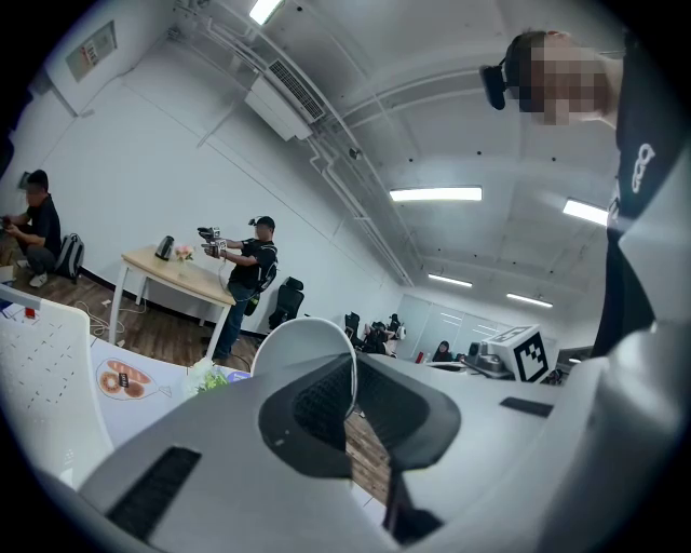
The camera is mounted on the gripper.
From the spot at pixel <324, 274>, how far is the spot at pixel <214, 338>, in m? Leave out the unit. 2.26
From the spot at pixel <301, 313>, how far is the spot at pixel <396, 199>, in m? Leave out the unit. 2.58
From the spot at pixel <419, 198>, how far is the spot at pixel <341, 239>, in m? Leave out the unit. 1.80
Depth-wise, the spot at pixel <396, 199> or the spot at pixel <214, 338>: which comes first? spot at pixel <214, 338>
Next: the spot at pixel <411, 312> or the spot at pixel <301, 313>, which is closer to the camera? spot at pixel <301, 313>
